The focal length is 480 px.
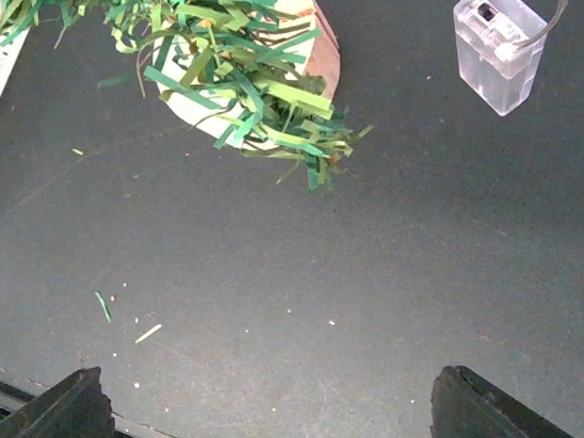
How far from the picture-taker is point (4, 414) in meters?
0.343

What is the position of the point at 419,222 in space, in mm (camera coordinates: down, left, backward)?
(2, -67, -257)

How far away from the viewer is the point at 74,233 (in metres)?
0.334

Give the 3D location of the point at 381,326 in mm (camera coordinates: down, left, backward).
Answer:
(57, -47, -258)

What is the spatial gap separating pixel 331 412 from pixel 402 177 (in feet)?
0.436

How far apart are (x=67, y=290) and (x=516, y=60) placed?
30.5cm

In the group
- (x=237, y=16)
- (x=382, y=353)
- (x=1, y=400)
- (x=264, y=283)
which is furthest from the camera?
(x=1, y=400)

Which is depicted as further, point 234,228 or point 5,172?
point 5,172

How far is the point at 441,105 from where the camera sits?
10.22 inches

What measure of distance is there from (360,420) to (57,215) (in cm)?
25.0

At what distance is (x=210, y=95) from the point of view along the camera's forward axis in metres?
0.092

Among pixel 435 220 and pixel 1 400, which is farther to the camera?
pixel 1 400

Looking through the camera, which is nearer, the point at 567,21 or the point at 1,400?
the point at 567,21

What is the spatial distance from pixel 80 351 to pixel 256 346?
134 millimetres

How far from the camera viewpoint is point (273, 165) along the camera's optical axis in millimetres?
288

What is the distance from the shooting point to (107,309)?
317mm

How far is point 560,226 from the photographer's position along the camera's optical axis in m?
0.236

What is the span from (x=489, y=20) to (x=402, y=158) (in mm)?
91

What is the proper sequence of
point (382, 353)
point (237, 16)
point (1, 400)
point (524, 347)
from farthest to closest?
point (1, 400)
point (382, 353)
point (524, 347)
point (237, 16)

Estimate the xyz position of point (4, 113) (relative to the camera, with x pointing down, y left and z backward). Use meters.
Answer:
(-0.084, 0.230, -0.368)

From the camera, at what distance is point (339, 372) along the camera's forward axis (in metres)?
0.263

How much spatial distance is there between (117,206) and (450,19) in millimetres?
234

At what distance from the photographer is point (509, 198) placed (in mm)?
245
